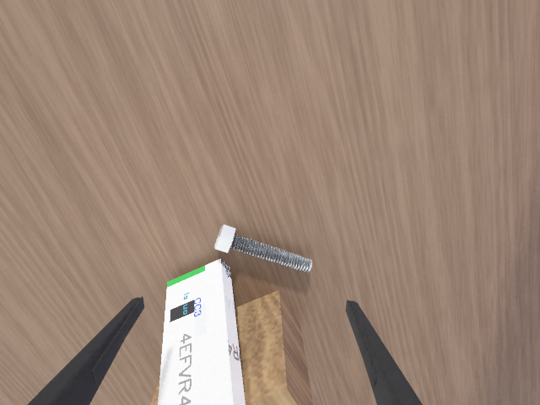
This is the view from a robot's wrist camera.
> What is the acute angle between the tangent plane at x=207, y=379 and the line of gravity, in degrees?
about 23°
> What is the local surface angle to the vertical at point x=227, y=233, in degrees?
about 30°
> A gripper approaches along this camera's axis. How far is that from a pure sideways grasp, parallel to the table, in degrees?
about 69°
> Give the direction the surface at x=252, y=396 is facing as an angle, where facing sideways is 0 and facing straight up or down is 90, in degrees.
about 0°
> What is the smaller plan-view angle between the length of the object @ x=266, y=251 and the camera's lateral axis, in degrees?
about 21°
